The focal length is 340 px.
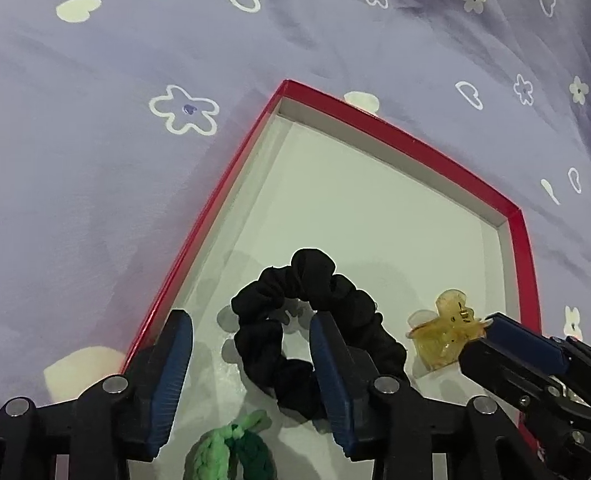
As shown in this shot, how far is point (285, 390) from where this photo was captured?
0.12 m

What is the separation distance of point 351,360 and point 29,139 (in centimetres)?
18.4

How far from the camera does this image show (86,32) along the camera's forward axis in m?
0.18

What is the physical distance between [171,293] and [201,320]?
0.95 inches

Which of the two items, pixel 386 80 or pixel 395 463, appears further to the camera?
pixel 386 80

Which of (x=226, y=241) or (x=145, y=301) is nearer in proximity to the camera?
(x=145, y=301)

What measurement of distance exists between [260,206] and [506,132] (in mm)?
301

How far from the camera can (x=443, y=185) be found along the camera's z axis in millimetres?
243

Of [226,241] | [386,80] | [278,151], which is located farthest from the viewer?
[386,80]

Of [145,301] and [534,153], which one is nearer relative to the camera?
[145,301]

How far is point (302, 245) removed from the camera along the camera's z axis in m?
0.18

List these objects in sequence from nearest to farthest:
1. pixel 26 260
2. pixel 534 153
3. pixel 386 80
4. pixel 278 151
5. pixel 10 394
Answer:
pixel 10 394 < pixel 26 260 < pixel 278 151 < pixel 386 80 < pixel 534 153

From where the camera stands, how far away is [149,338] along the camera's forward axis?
110 mm

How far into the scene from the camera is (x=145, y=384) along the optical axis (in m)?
0.07

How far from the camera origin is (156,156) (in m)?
0.16

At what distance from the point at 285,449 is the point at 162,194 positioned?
0.425 feet

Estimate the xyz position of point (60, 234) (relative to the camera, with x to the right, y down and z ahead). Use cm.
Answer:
(-10.3, -0.2, 12.6)

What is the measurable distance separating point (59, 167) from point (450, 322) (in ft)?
0.70

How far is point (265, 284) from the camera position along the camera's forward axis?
14.1 centimetres

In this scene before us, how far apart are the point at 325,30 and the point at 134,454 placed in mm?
314

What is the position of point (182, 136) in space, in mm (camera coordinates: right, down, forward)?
(-61, -57, 175)

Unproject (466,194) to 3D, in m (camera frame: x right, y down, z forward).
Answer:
(0.135, -0.034, 0.243)

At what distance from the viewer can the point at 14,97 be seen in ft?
0.46
